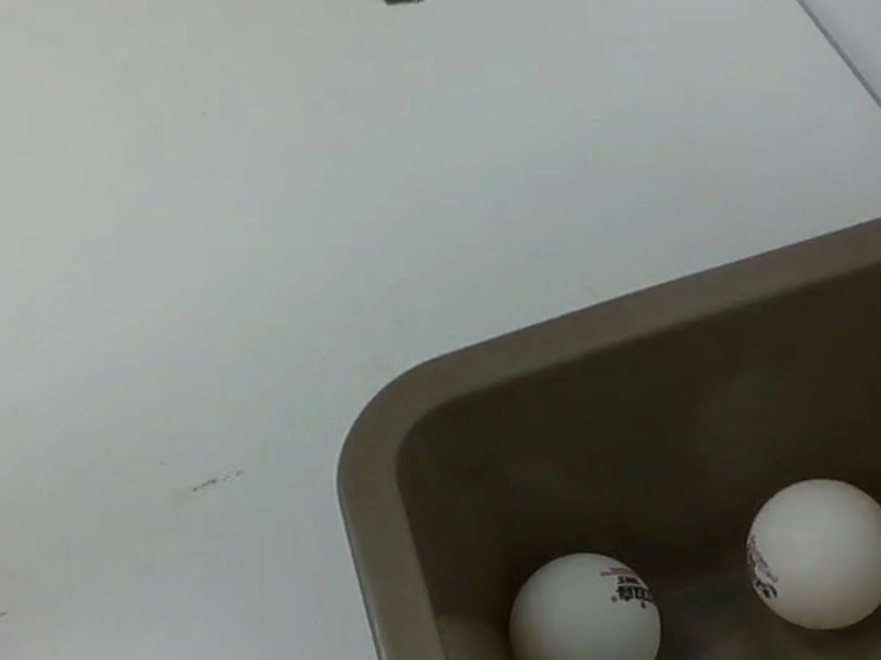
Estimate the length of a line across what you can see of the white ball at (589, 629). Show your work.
Physical size ≈ 3.8 cm
Endpoints: (510, 629), (659, 629)
Size in pixels = 659 - 510 = 149 px
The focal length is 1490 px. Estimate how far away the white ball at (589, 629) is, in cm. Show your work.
Depth = focal length · physical size / size in pixels = 1490 · 3.8 / 149 = 38.0 cm
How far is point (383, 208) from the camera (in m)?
0.524
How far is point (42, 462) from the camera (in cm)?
47.4
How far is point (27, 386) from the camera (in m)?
0.493
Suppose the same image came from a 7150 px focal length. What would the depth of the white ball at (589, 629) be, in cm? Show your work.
Depth = focal length · physical size / size in pixels = 7150 · 3.8 / 149 = 182.3 cm
